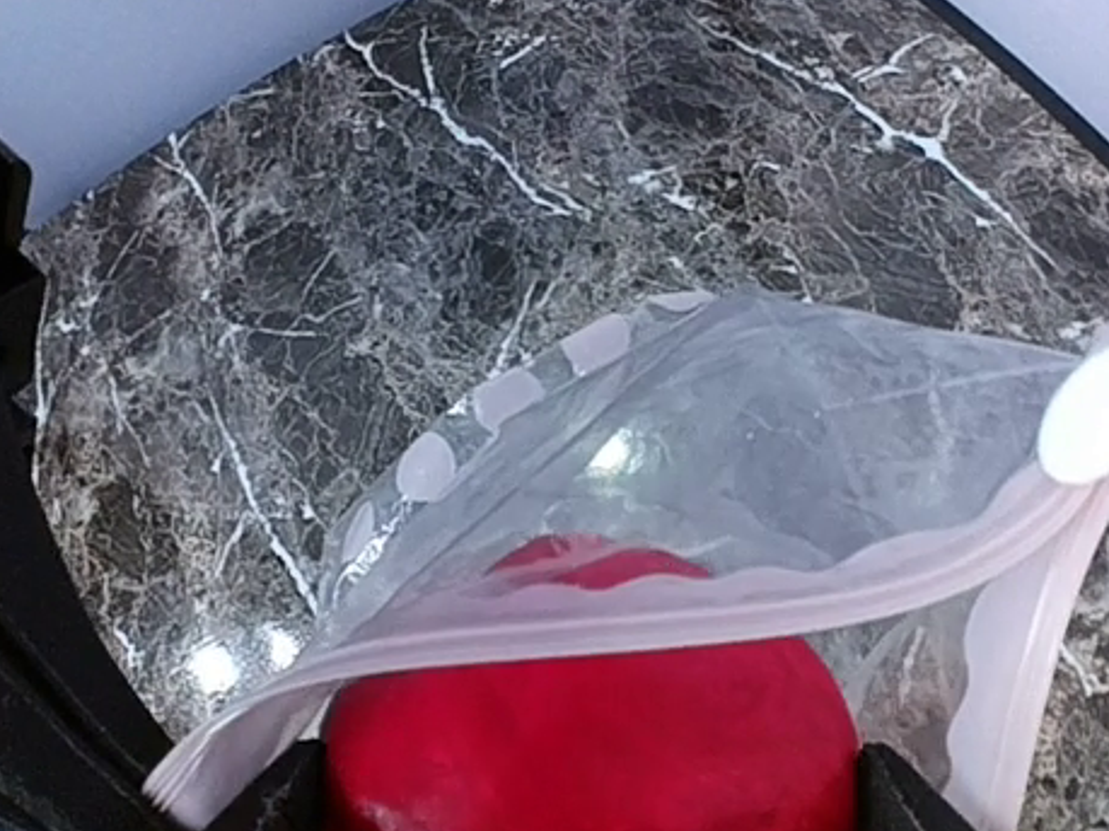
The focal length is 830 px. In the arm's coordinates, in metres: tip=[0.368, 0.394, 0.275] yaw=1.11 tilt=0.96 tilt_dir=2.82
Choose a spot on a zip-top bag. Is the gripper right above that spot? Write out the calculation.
Zip-top bag: at (805, 419)
Spot straight below the gripper: (592, 791)
Offset right in the image ≈ 0.052 m
Offset up in the image ≈ 0.161 m
Image right, in the arm's axes = (cos(yaw), sin(yaw)) = (cos(1.11), sin(1.11)) = (0.445, 0.896)
Image up, in the arm's axes = (-sin(yaw), cos(yaw)) = (-0.896, 0.445)
Move = offset right · image right + offset up · image up = 0.052 · (0.445, 0.896) + 0.161 · (-0.896, 0.445) = (-0.121, 0.118) m
New position = tip + move = (0.368, 0.394) + (-0.121, 0.118) = (0.247, 0.512) m
Length of the move = √((-0.121)² + 0.118²) = 0.169 m
Lined up (within 0.02 m)? 0.169 ≥ 0.02, so no
